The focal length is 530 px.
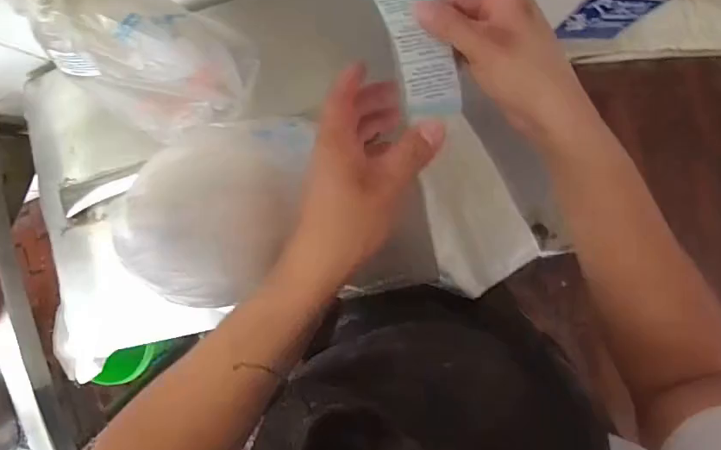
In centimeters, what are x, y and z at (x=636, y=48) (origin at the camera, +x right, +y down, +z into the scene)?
(85.8, -58.3, 144.5)

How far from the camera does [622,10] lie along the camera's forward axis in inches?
42.43

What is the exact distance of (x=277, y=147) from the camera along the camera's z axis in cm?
40.5

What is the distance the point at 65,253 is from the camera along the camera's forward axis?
0.611m

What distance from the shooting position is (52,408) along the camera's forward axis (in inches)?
27.42

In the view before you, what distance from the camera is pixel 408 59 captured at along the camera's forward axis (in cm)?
35.7

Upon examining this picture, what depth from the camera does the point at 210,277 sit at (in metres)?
0.320

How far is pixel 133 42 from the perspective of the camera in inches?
12.68

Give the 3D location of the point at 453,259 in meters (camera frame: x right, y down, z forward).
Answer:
(0.117, 0.042, 0.669)

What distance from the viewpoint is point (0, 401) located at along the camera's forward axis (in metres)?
0.774

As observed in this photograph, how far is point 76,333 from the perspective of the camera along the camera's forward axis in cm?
66.9
